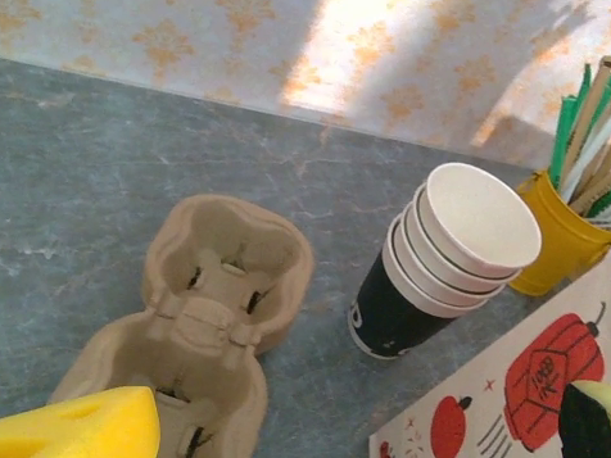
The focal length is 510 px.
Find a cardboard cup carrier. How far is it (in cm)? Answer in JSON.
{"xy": [195, 325], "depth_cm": 30.1}
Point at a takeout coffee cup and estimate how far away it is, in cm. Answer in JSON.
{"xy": [444, 250], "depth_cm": 31.1}
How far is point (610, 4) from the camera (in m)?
0.580
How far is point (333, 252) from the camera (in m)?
0.478
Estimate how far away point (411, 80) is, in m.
0.612
